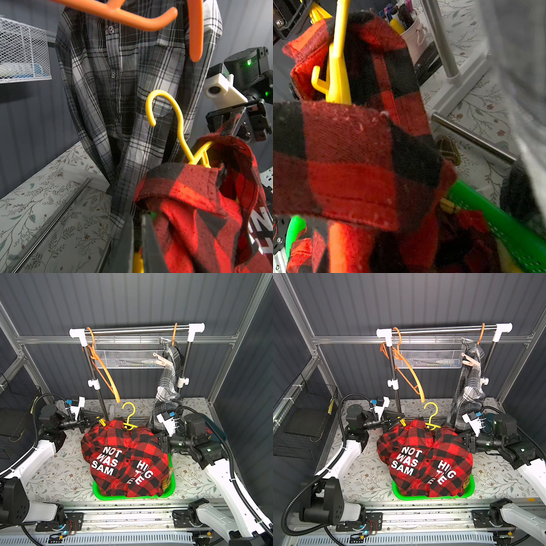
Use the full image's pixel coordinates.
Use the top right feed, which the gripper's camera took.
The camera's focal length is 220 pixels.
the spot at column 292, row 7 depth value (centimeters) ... 21.2
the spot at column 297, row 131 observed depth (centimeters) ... 6.1
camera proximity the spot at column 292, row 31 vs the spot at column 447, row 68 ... spot at column 292, row 31
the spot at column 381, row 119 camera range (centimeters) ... 7.5
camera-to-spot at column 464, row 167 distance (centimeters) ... 41.9
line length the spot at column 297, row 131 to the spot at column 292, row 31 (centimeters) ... 21.7
